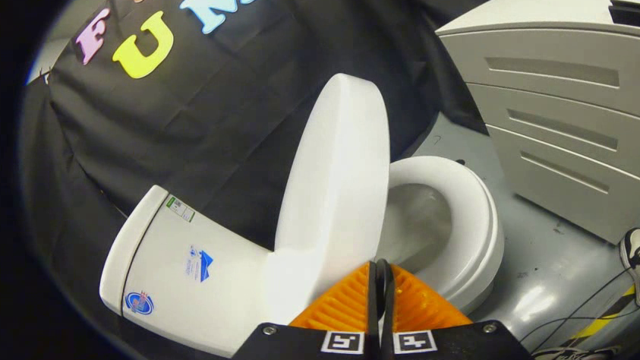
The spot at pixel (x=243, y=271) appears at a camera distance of 42.6 cm.
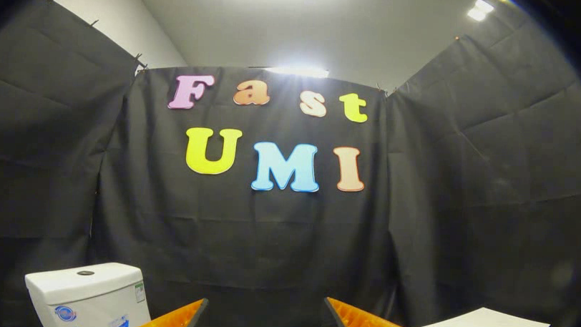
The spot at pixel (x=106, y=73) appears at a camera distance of 113.0 cm.
